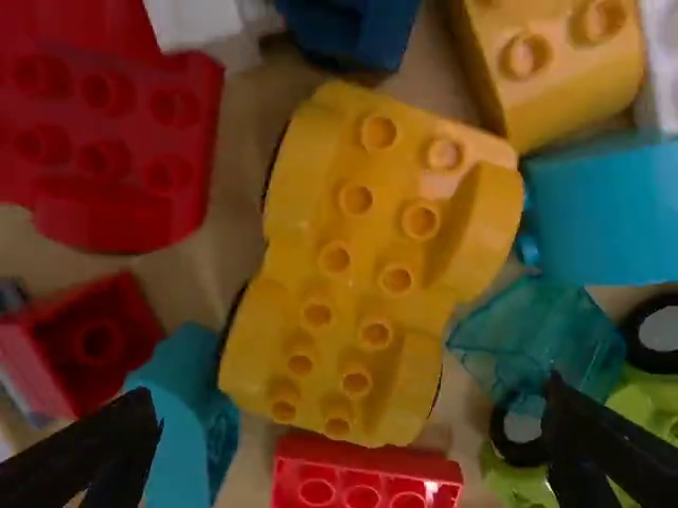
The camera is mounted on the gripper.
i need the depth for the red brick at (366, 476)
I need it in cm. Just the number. 14.1
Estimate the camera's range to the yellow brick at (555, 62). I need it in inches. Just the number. 3.6
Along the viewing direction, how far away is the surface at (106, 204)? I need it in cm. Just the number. 10.0
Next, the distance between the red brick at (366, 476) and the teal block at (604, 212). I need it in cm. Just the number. 11.1
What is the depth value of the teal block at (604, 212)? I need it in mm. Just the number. 97
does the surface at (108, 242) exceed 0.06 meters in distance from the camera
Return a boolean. True
